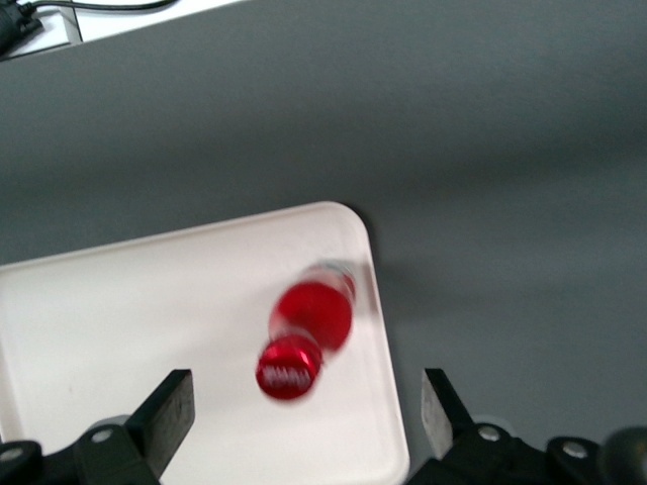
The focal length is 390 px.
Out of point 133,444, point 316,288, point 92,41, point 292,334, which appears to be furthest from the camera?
point 92,41

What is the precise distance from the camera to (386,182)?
334 millimetres

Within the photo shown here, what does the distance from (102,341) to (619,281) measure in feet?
1.515

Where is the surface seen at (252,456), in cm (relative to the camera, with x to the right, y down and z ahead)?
(-7.0, 19.7, 35.7)

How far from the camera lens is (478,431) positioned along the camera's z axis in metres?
0.096

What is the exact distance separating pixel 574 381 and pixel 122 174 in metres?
0.439

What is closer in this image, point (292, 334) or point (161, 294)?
point (292, 334)

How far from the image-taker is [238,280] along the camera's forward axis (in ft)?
1.139

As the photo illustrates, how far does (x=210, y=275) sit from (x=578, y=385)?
33.7 cm

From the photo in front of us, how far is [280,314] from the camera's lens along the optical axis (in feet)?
0.702

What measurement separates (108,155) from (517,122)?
35.7cm

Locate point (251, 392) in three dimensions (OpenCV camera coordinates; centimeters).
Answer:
(-7.0, 13.6, 35.3)

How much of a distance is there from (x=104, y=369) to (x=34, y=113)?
24.3 centimetres

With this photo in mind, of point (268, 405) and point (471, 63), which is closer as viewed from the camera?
point (471, 63)

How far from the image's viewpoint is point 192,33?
337 mm

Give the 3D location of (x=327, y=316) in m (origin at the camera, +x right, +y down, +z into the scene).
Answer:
(-0.001, 0.041, 0.216)

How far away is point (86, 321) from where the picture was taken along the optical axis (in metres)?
0.360

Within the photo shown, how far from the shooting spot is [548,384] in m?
0.337

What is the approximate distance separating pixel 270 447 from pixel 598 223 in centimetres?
34.8

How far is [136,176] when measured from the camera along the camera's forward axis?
0.348 m

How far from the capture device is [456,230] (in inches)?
13.10

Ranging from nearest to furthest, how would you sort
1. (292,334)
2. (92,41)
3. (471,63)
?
(292,334)
(471,63)
(92,41)

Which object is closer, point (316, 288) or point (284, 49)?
point (316, 288)
